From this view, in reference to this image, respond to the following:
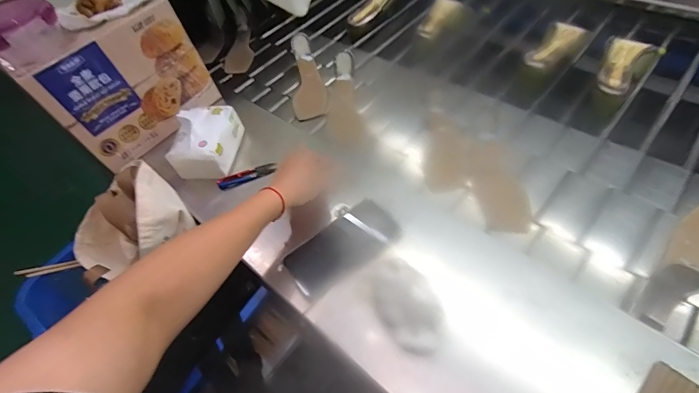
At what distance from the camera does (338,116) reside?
0.771m

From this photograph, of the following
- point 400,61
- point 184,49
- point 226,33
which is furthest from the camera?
point 226,33

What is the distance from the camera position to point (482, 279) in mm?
482

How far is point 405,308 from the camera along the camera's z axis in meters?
0.455

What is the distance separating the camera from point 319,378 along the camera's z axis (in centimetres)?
58.9

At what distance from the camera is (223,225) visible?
16.54 inches

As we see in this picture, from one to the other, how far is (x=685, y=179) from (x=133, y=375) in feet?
2.520

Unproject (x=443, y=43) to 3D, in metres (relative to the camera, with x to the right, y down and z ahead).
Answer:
(0.210, -0.344, 0.803)

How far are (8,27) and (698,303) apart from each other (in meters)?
0.978

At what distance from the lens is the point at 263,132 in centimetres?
75.1

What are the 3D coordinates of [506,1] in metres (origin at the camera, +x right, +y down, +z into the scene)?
(0.398, -0.496, 0.910)

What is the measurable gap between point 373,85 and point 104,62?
20.13 inches

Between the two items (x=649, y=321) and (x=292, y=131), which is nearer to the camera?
(x=649, y=321)

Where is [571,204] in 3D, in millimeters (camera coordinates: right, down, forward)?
(349, 13, 565)

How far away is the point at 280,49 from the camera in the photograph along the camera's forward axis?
97.7 cm

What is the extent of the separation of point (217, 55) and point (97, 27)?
0.462 m

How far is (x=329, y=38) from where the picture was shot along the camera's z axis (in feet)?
3.381

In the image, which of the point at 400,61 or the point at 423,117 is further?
the point at 400,61

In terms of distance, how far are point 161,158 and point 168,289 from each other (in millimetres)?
494

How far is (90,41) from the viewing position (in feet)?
1.985

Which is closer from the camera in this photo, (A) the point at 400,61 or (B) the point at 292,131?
(B) the point at 292,131

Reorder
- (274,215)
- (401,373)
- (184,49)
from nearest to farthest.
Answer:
1. (401,373)
2. (274,215)
3. (184,49)

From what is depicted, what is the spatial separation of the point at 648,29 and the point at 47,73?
1.154 metres
